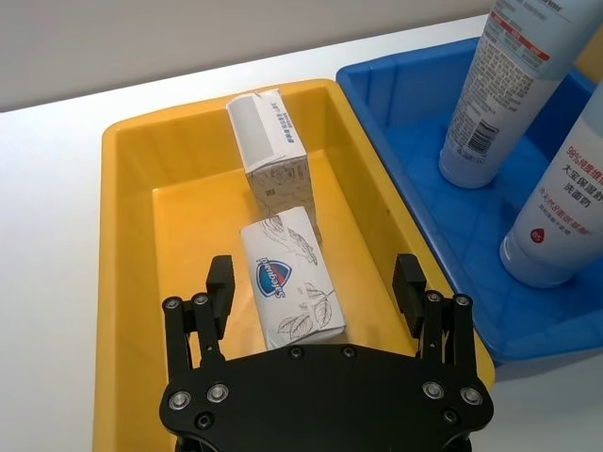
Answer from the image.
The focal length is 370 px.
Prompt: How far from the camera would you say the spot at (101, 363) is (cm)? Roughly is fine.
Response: about 18 centimetres

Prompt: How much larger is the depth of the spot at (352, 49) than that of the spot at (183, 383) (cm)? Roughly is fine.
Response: about 33 centimetres

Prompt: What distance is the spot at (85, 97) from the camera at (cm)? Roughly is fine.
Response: about 38 centimetres

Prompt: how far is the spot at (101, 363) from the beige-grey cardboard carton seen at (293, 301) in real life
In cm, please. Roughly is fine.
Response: about 11 centimetres

